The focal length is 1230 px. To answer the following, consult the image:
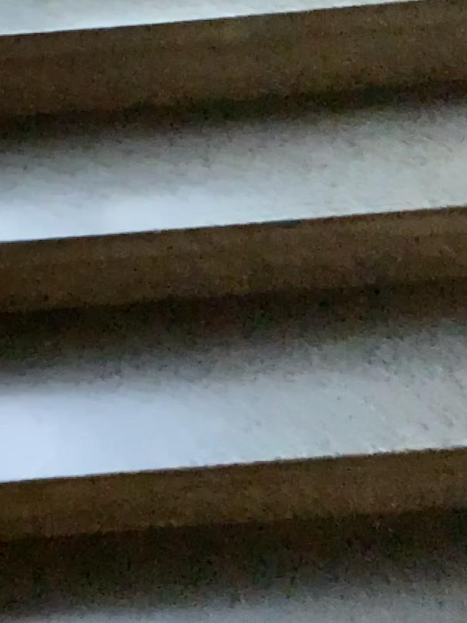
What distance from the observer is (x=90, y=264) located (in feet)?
5.92

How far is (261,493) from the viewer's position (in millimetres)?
1632

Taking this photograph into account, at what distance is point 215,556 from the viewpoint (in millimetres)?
1657

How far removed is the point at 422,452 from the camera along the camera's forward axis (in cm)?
157

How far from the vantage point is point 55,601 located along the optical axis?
1.64 meters

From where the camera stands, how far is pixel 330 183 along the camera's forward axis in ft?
5.66

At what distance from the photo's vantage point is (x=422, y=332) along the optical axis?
1705 mm

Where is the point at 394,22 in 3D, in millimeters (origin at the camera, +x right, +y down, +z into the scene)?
(244, -439, 1859)

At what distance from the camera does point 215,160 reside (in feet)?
5.98

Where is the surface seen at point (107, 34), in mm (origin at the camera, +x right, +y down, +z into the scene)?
(-192, -422, 1881)

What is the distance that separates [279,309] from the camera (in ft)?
5.90
